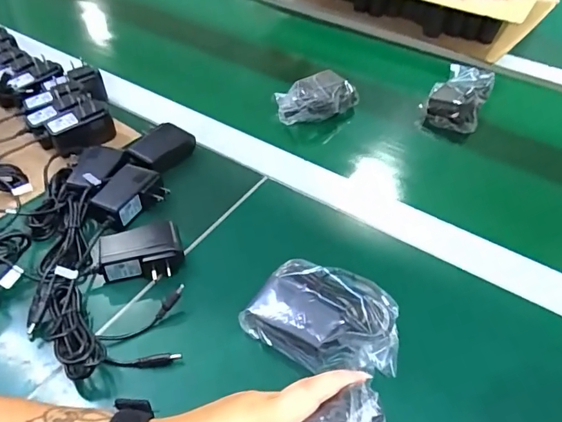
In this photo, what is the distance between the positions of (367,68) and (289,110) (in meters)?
0.31

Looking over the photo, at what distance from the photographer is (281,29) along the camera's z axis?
0.98 m

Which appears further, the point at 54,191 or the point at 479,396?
the point at 54,191

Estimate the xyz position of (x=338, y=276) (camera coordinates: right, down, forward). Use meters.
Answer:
(0.048, 0.054, 0.378)

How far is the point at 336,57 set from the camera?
896 mm

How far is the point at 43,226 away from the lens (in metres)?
0.45

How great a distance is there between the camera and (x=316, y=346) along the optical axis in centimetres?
35.1

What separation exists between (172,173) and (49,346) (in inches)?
8.98

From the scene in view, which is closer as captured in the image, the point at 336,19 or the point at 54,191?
the point at 54,191

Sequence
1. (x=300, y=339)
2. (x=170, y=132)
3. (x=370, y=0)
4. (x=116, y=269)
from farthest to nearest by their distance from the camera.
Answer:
(x=370, y=0), (x=170, y=132), (x=116, y=269), (x=300, y=339)

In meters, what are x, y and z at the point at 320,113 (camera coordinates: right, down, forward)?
(0.053, -0.130, 0.616)

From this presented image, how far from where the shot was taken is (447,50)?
0.76 meters

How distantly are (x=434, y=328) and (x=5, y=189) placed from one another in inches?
17.70

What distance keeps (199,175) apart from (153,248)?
152 mm

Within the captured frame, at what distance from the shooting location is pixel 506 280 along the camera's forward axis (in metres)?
0.45

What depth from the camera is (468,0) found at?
76.1 cm

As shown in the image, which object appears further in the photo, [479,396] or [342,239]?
[342,239]

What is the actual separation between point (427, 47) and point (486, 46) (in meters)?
0.10

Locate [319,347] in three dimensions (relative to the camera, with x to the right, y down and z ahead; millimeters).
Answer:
(30, 104, 350)

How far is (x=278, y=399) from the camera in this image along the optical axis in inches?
10.70

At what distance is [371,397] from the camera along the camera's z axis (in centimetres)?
26.6

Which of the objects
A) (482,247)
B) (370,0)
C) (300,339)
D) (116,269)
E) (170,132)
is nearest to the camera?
(300,339)

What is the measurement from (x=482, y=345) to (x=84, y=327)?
32.6 cm
